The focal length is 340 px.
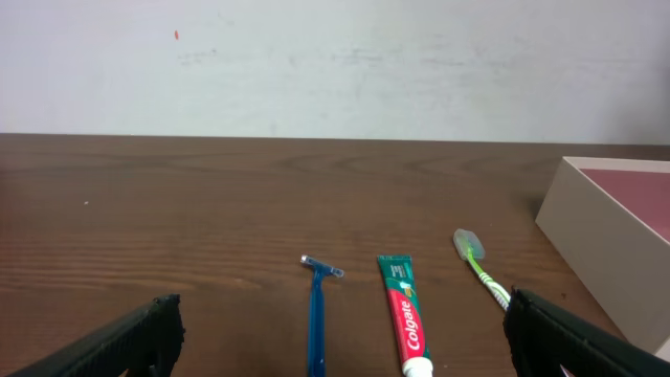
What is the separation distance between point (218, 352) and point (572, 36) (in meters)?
0.671

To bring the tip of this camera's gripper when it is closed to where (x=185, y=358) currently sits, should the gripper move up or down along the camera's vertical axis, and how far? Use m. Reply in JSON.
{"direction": "down", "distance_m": 0.094}

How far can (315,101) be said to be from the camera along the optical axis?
58.6 centimetres

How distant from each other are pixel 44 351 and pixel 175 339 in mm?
254

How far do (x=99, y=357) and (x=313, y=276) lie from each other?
273mm

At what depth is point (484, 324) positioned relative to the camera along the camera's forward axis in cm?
29.4

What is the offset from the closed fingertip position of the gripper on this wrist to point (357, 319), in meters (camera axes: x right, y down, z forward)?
(0.019, 0.079, 0.198)

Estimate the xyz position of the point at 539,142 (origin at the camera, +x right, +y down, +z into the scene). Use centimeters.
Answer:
(39.3, -9.0, 65.3)

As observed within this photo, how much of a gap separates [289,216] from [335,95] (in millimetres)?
259

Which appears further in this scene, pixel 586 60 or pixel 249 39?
pixel 586 60

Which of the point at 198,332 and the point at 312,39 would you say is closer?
the point at 198,332

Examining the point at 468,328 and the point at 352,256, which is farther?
the point at 352,256

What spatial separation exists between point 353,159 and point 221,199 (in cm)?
22.0

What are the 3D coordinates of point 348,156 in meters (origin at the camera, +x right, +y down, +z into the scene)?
(0.019, -0.055, 0.568)

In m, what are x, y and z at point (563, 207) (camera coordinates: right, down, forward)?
(0.250, 0.020, 0.371)

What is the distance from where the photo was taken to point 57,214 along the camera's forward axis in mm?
400

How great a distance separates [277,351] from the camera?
265 mm

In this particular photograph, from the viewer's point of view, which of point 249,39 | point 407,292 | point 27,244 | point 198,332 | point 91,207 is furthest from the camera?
point 249,39

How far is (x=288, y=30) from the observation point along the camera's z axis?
20.60 inches

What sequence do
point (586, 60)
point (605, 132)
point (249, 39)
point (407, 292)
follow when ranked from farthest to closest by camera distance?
point (605, 132) → point (586, 60) → point (249, 39) → point (407, 292)

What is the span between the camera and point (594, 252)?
0.324 meters

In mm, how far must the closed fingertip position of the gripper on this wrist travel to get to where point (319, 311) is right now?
216

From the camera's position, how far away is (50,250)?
0.346 meters

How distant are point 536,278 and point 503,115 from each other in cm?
36.7

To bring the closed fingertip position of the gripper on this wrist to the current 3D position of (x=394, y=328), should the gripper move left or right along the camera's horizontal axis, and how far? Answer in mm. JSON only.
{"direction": "right", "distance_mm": 50}

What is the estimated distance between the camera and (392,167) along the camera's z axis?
541 mm

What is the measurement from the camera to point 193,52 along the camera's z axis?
534 millimetres
